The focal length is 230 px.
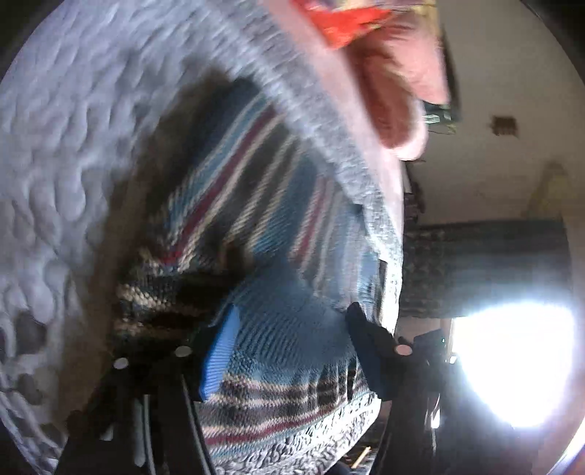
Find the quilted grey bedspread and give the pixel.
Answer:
(73, 146)

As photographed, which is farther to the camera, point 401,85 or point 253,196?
point 401,85

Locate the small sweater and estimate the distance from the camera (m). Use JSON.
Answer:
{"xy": [256, 226], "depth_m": 0.161}

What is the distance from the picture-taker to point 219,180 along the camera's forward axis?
0.128m

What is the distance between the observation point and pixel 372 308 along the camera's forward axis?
16.52 inches

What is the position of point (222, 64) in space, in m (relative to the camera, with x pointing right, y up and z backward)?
(-0.053, 0.147, -0.125)

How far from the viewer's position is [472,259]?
1980 millimetres

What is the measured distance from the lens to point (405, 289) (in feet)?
7.863

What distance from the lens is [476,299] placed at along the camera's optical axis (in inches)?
72.41

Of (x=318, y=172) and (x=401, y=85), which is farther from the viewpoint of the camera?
(x=401, y=85)

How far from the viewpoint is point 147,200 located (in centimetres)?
9.0

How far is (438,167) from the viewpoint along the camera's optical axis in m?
1.776

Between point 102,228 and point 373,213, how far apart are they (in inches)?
18.94

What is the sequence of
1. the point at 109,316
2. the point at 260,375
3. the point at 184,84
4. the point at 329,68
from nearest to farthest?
the point at 109,316 < the point at 184,84 < the point at 260,375 < the point at 329,68

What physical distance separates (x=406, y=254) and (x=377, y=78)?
236.8 centimetres

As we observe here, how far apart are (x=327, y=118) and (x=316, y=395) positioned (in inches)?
14.69

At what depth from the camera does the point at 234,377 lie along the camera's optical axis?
0.414 ft

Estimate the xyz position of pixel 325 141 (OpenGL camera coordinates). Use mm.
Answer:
(49, 148, -277)

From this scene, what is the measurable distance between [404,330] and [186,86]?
2.778 m
